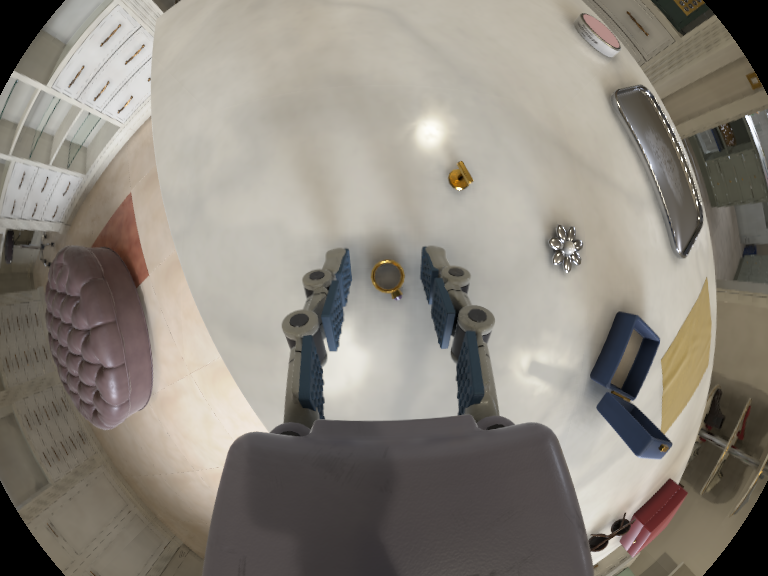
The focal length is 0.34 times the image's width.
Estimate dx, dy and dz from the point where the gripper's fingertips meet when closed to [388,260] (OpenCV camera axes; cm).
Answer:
(0.1, -1.3, 2.4)

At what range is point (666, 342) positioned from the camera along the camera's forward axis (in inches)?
7.01

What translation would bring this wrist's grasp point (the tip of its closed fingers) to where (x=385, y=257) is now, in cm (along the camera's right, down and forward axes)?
(0.0, -1.5, 3.0)

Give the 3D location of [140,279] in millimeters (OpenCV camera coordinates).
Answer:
(-1457, -51, 1063)

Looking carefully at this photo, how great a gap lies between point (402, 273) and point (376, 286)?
0.018 metres

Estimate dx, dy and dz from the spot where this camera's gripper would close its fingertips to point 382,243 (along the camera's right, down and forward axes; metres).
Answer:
(-0.002, -0.025, 0.029)

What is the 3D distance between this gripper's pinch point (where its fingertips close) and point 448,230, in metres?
0.061

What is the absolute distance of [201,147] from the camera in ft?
0.528

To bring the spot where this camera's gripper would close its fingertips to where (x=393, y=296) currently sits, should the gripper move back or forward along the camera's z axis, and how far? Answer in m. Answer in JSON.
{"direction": "forward", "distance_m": 0.025}

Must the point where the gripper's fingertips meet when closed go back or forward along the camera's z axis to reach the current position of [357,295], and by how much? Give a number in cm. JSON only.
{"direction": "forward", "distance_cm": 3.1}

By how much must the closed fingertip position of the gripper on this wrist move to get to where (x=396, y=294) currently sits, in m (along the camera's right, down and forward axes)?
(0.007, 0.009, 0.024)

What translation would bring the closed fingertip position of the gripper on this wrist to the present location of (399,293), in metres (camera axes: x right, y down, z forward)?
(0.009, 0.008, 0.025)

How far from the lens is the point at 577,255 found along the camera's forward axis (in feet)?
0.532

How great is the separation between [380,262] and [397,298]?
0.083 ft

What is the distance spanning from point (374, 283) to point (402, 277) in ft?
0.060

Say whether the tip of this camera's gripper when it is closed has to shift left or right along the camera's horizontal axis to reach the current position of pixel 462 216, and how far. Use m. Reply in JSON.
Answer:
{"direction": "right", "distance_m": 0.052}

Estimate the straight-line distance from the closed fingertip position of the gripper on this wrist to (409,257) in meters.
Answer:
0.037

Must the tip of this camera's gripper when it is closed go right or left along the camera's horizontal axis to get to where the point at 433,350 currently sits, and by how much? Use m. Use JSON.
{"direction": "right", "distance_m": 0.033}

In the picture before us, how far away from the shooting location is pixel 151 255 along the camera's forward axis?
1053 millimetres

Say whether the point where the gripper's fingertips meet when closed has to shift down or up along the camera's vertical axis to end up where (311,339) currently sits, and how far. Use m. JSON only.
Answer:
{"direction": "down", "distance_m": 0.023}
